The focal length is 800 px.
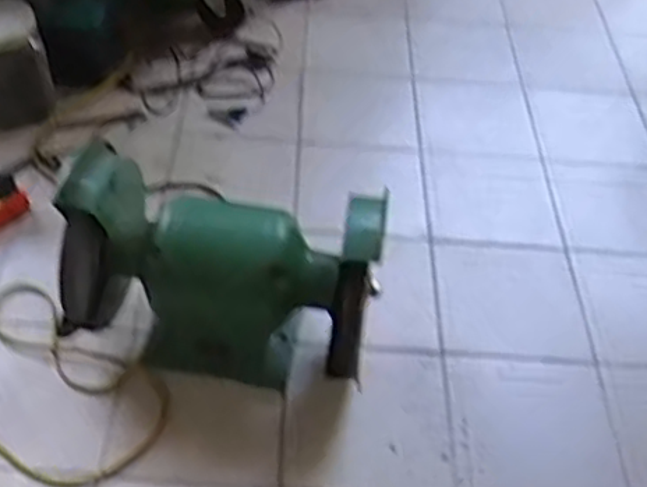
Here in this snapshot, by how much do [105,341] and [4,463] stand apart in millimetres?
186

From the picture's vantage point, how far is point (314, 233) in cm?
114.3

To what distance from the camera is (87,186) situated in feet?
2.776

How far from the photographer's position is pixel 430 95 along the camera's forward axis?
1406mm

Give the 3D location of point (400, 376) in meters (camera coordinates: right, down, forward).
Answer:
(0.095, 0.163, 0.997)

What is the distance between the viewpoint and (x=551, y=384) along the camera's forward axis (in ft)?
3.326

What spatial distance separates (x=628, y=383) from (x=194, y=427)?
545 mm

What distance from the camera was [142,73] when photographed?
1408 millimetres

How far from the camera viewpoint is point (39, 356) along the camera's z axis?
3.193 ft

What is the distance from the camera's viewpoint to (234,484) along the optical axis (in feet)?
2.936

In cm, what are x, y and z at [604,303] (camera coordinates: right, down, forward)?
(38.7, 8.2, 112.8)

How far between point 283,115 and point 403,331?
0.475 meters

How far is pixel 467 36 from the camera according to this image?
1.527 meters

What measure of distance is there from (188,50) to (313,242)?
1.613ft

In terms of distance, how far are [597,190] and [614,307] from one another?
215mm

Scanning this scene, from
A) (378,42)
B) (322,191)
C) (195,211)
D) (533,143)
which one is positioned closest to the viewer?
(195,211)

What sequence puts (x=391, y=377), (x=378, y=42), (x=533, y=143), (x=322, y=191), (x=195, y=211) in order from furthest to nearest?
(x=378, y=42), (x=533, y=143), (x=322, y=191), (x=391, y=377), (x=195, y=211)

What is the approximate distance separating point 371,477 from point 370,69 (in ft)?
2.585

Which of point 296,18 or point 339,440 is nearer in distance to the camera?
point 339,440

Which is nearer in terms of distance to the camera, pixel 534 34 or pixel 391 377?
pixel 391 377

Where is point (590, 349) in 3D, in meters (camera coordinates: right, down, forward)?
(0.346, 0.137, 1.061)

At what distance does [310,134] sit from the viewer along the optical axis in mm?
1319
